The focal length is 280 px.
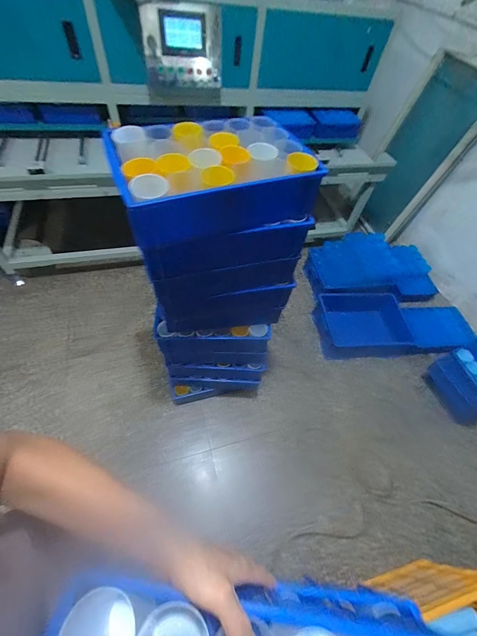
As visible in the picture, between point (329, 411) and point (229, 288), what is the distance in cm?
92.4

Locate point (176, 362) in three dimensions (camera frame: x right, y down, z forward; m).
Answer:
(-0.234, 0.167, 1.065)

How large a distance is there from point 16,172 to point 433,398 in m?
2.175

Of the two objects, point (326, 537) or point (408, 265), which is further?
point (408, 265)

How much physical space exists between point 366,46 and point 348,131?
346 mm

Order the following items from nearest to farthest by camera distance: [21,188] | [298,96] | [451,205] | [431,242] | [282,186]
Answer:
[282,186], [21,188], [298,96], [451,205], [431,242]

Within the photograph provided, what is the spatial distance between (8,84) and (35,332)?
1.050 metres

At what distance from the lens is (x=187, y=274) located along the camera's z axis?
66.1 cm

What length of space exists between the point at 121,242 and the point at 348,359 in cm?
139.2

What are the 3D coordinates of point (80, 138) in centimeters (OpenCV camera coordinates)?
(-80.4, -91.0, 143.7)

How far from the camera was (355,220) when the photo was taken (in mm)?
1817

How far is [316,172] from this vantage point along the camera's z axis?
0.553m

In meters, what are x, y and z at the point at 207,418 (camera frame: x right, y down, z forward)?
(-0.143, 0.457, 1.290)

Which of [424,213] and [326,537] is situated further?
[424,213]

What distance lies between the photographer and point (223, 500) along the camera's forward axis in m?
1.114

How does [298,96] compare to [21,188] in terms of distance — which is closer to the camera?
[21,188]

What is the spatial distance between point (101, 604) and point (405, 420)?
1.449 m

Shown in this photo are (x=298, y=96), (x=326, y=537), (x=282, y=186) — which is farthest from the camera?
(x=298, y=96)

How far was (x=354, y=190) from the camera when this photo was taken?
1929mm

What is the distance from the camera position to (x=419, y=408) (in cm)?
137.8

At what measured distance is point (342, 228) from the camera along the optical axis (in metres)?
1.866

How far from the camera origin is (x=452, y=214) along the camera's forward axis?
5.291 feet

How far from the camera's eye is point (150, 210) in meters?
0.479
